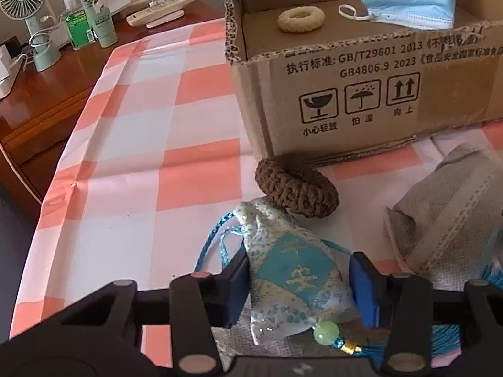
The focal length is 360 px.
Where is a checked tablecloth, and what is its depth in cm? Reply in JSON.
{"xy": [139, 141], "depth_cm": 25.0}
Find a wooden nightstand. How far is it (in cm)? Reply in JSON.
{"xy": [43, 102], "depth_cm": 43.9}
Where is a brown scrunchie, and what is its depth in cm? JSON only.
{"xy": [297, 188], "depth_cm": 16.9}
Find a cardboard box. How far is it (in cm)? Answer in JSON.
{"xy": [402, 83], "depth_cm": 18.5}
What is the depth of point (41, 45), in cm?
50.8
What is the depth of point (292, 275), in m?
0.13
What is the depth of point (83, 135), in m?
0.27
